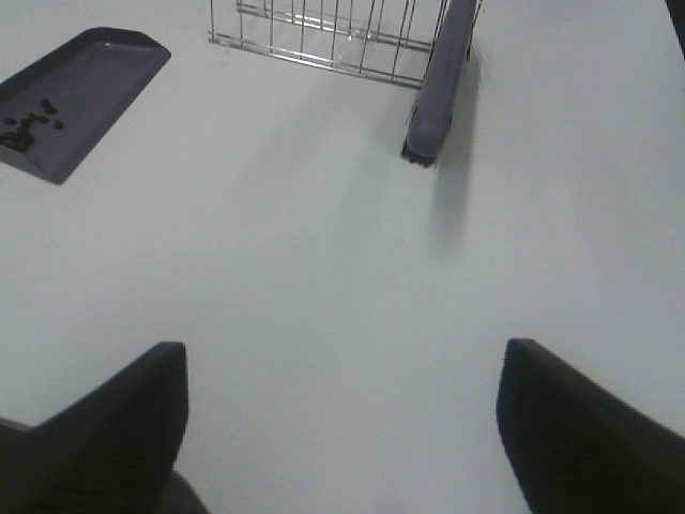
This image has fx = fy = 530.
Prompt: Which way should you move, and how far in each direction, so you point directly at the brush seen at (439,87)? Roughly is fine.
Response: 3 inches right, 1 inch up

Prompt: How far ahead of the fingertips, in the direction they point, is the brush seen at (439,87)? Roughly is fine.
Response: Approx. 13 inches

